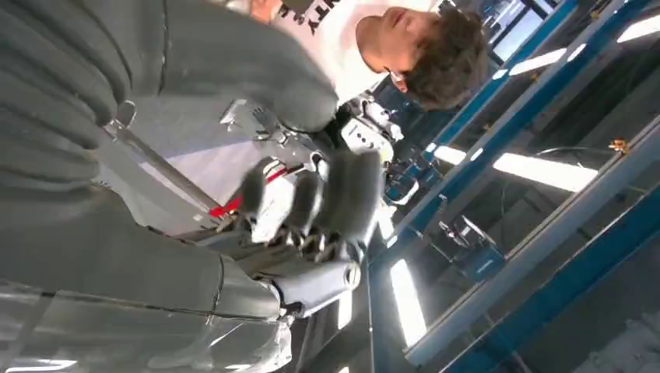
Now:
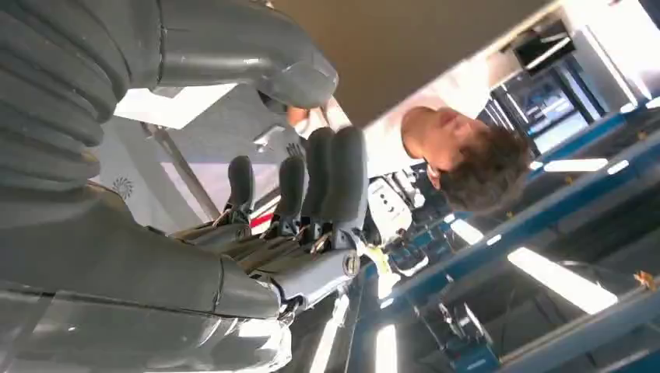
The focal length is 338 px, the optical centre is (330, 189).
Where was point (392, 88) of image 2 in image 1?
out of view
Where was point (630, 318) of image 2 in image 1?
[610, 185]
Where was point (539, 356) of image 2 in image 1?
[539, 243]
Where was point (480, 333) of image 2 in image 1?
[482, 237]
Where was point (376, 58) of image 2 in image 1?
out of view
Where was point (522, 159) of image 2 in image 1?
[476, 40]
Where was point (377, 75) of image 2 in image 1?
out of view
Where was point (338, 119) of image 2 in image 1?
hidden
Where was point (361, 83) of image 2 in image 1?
out of view
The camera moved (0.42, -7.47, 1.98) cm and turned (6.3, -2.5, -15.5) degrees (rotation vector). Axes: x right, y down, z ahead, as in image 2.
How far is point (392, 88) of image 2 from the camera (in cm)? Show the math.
Match in image 1: out of view, so can't triangulate
Depth by eye ≈ 33.6 cm
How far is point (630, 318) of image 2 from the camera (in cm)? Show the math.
Match in image 1: (610, 185)
Lens distortion: small
Corrected for the turn = (610, 185) rotated by (-6.3, 2.5, 15.5) degrees = (626, 304)
Shift in y = 304 - 318 = -14 px
Pixels from centre = 304 - 189 = 115 px
Depth = (focal length × move down - pixels from centre × move ahead) / shift = (338 × (-7.47) - 115 × 1.98) / (-14) = (-2524.86 - 227.7) / (-14) = -2752.56 / (-14) = 196.6 cm
